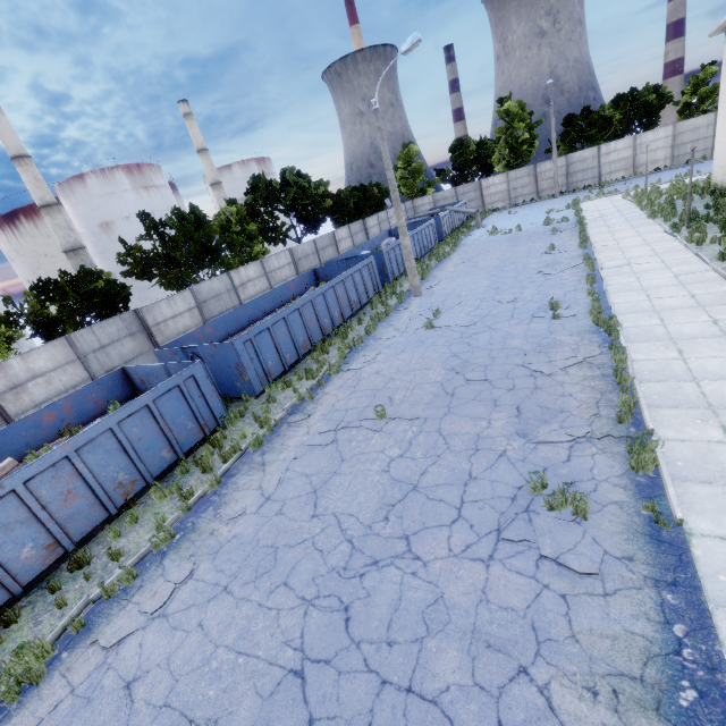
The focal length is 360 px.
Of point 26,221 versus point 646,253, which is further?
point 26,221

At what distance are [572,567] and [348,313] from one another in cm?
1490

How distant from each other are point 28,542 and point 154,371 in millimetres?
5812

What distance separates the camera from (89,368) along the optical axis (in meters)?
14.4

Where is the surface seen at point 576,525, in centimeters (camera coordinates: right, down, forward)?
(319, 243, 542)

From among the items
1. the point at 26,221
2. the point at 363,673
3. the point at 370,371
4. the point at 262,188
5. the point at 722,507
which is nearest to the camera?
the point at 363,673

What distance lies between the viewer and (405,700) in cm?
415

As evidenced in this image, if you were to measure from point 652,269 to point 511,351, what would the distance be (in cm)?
758

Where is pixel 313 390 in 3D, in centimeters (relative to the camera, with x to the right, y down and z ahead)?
(-167, 94, 1226)

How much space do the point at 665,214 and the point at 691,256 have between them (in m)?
7.32

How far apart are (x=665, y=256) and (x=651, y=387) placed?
9964 millimetres

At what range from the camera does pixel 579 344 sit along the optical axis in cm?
1017

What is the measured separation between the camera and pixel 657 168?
35.3 m

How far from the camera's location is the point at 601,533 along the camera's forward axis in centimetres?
524

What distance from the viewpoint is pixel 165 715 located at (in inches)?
185

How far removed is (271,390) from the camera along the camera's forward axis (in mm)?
13250

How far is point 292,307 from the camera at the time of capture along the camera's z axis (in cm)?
1454

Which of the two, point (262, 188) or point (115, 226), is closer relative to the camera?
point (262, 188)

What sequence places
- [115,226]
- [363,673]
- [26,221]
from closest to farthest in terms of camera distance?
[363,673] → [115,226] → [26,221]

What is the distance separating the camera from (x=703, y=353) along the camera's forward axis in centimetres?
828

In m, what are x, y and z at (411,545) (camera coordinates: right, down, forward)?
(0.79, 2.98, 5.94)

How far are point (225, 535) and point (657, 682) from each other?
6.80 metres

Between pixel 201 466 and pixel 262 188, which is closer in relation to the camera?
pixel 201 466
